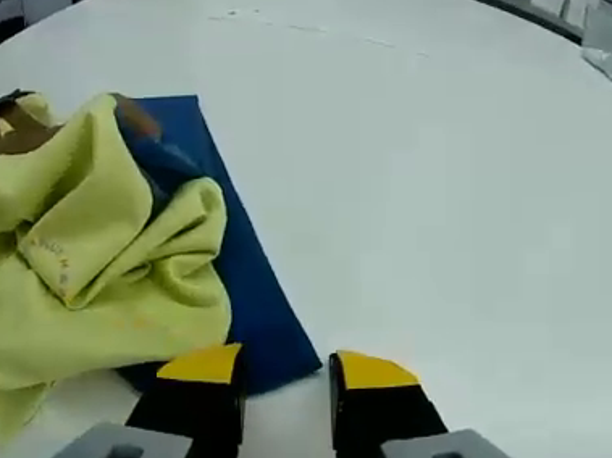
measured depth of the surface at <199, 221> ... 13.5 centimetres
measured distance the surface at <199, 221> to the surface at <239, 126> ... 10.2 centimetres
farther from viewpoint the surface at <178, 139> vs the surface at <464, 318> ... the surface at <178, 139>
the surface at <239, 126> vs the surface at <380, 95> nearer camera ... the surface at <239, 126>
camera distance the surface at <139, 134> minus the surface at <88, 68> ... -14.3 centimetres
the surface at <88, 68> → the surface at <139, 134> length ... 24.5 centimetres
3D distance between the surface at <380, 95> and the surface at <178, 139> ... 16.3 centimetres
